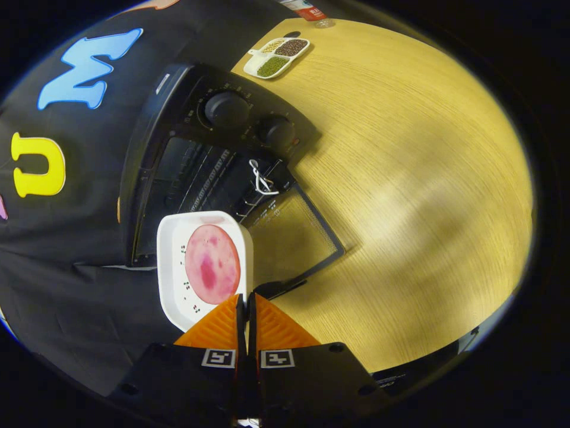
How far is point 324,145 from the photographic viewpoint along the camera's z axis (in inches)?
9.45

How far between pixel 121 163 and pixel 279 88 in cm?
53.4

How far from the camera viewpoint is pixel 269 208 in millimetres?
295

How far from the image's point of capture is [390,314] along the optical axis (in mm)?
148

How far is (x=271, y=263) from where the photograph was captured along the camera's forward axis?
0.278 m

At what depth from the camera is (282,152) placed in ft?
0.694

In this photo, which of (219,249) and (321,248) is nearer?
(219,249)

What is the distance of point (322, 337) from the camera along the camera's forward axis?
0.197m

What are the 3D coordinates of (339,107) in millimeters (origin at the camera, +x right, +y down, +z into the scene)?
(86, -172, 224)

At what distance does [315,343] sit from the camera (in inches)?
2.95

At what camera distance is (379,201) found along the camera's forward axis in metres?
0.186

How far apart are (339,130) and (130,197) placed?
0.267m

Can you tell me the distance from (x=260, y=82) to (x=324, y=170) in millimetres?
288

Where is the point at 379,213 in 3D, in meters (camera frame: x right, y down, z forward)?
(0.100, -0.001, 0.184)

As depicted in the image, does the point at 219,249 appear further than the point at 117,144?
No

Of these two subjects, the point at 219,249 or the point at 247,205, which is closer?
the point at 219,249

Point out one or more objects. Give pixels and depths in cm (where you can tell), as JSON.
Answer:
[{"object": "white tray", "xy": [173, 279], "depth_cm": 19.2}, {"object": "wooden worktop", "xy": [401, 178], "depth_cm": 16.9}, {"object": "toaster oven", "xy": [199, 148]}, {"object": "round pink slice", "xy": [212, 263], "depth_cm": 16.1}]

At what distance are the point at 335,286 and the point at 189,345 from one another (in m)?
0.178
